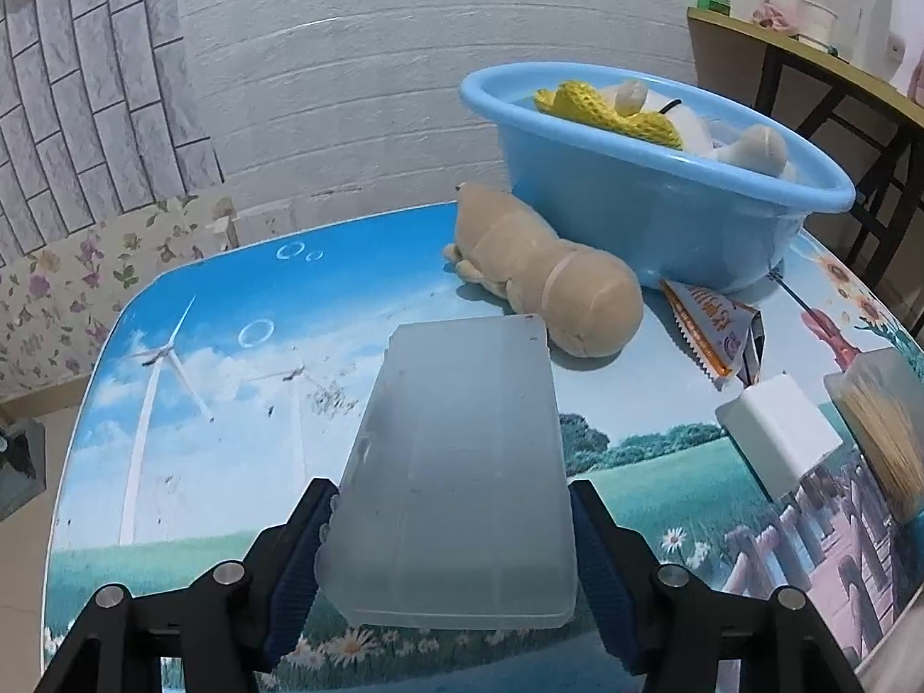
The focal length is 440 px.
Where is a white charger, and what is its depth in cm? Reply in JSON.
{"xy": [775, 434], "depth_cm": 13.3}
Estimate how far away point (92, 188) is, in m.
0.54
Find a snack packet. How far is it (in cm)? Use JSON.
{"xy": [712, 324], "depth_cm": 17.5}
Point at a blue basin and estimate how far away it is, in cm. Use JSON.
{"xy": [650, 211], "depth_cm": 16.9}
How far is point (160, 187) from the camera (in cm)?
59.6
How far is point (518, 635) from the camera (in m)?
0.12
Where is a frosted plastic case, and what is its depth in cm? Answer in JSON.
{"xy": [457, 475], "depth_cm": 10.7}
